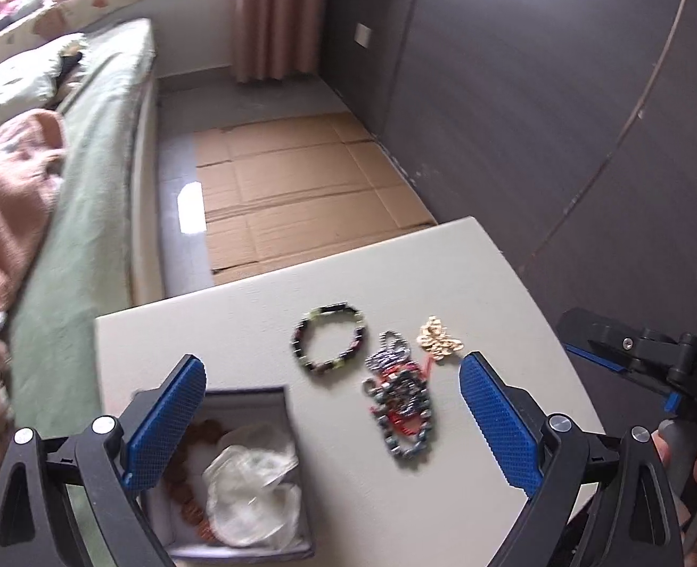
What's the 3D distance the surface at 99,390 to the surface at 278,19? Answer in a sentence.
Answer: Taking depth into account, the surface at 99,390 and the surface at 278,19 are 59.1 inches apart.
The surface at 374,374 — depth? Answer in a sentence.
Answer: The surface at 374,374 is at a depth of 10.7 inches.
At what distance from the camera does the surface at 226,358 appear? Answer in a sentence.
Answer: The estimated depth of the surface at 226,358 from the camera is 10.1 inches.
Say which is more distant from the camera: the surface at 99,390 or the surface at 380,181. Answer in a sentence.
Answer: Depth comparison of the surface at 99,390 and the surface at 380,181: the farther is the surface at 380,181.
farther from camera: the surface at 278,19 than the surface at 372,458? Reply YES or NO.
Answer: YES
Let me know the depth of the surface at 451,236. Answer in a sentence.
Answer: The distance from the camera to the surface at 451,236 is 14.5 inches.
